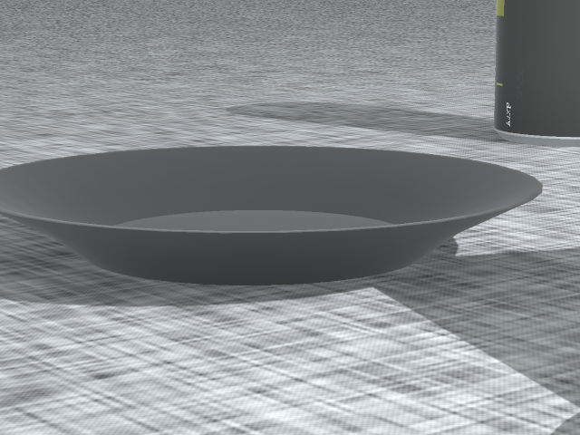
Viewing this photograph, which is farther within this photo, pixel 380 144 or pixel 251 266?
pixel 380 144

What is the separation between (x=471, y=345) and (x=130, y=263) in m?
0.11

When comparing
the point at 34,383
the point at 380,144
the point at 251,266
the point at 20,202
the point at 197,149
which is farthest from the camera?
the point at 380,144

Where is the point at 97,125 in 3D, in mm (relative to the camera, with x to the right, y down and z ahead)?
(-100, -48, 838)

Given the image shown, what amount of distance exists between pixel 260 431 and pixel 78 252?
0.540 ft

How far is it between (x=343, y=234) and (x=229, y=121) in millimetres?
440

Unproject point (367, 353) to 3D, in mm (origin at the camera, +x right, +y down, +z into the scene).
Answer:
(18, 32, 377)

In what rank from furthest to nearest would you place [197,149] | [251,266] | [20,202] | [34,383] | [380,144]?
[380,144], [197,149], [20,202], [251,266], [34,383]

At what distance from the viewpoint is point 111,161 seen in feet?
1.85

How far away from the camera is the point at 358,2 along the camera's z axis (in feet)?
8.00

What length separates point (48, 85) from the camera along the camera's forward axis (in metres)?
1.06

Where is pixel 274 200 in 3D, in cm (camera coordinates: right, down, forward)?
(-0.5, -0.6, 55.7)

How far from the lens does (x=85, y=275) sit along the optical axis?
0.47m

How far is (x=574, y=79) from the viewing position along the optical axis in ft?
2.43

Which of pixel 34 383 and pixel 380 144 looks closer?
pixel 34 383

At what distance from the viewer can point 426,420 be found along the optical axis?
0.33 metres

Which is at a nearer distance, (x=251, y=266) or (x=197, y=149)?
(x=251, y=266)

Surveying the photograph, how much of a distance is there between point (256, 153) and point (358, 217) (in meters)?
0.06

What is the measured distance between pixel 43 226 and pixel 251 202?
12.7cm

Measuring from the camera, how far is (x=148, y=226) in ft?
1.71

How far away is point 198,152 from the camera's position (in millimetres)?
579

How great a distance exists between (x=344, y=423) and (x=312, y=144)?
0.44 metres

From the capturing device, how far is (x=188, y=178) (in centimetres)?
56.5
